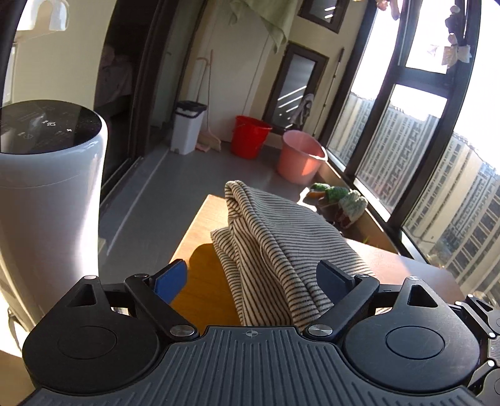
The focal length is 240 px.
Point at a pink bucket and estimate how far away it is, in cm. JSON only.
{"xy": [302, 155], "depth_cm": 179.0}
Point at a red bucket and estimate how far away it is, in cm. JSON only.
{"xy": [250, 131], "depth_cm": 191.1}
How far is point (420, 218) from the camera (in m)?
1.095
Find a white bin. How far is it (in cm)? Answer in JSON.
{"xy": [190, 111], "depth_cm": 155.6}
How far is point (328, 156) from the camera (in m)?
2.167
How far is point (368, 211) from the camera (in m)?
1.411
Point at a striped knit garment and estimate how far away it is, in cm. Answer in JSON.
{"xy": [273, 244], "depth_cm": 18.8}
